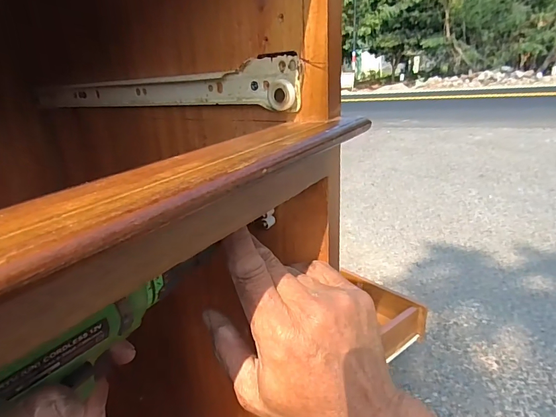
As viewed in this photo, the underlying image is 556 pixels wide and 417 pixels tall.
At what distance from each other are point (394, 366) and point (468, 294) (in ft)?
2.223

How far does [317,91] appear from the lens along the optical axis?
22.5cm

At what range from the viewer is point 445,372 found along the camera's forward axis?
1295 mm

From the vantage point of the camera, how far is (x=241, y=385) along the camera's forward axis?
0.722 ft

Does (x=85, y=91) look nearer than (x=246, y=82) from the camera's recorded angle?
No

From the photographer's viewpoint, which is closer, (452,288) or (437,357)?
(437,357)

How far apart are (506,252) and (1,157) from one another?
2417 mm

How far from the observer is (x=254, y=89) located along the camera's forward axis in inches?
9.70

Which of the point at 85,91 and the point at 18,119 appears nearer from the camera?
the point at 85,91

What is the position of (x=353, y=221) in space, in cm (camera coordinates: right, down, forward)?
(52.3, 8.9, 266.1)

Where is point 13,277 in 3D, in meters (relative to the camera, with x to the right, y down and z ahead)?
(-0.056, 0.015, 0.075)

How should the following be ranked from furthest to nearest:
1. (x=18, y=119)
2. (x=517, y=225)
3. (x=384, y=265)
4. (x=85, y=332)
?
(x=517, y=225) > (x=384, y=265) > (x=18, y=119) > (x=85, y=332)

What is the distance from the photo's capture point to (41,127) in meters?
0.425

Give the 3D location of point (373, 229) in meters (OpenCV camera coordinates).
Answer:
(0.623, 0.136, 2.517)

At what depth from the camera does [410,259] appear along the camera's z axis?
83.68 inches

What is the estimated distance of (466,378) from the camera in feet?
4.170

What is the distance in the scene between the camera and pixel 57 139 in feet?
1.395

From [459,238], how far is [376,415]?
2.379 metres

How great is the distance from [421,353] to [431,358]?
0.112 ft

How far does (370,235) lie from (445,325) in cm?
92.1

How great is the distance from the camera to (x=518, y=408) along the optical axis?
1.157 meters

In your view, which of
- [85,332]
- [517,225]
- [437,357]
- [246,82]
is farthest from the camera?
[517,225]

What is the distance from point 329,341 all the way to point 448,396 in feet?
4.004
